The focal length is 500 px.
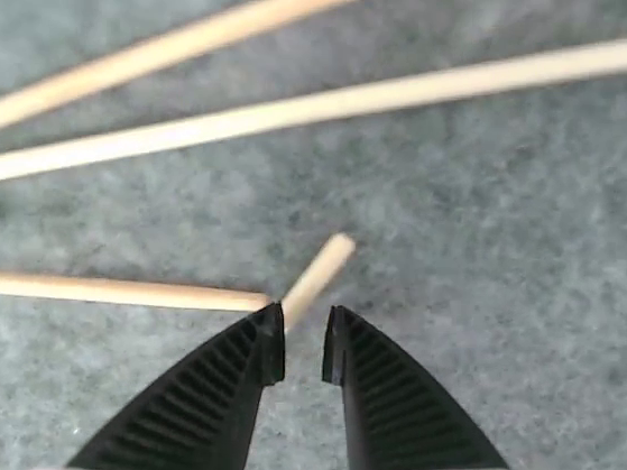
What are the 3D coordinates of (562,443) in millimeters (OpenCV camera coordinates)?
(69, 58, 139)

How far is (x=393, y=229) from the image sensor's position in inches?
4.73

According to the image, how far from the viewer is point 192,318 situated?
132 millimetres

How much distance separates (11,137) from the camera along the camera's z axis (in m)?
0.119

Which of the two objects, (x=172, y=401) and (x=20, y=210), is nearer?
(x=172, y=401)

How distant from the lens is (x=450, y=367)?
13.3 centimetres

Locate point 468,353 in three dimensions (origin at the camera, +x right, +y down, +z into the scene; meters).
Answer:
(0.040, 0.031, 0.131)

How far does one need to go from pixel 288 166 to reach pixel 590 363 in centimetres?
9.3

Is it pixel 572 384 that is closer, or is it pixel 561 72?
pixel 561 72

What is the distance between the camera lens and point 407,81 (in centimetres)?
10.8

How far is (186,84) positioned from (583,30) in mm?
84

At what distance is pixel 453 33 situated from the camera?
10.5 centimetres

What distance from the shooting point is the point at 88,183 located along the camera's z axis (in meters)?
0.121

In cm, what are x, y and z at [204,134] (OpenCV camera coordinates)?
(-2.5, -2.3, 11.5)

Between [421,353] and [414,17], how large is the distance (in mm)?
81

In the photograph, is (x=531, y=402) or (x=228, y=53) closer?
(x=228, y=53)

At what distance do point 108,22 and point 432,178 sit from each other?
7.8 cm

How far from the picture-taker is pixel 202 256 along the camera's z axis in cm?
12.6

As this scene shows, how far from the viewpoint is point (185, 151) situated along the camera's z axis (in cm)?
11.7

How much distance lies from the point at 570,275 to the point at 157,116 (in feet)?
0.341

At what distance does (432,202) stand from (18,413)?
130 millimetres
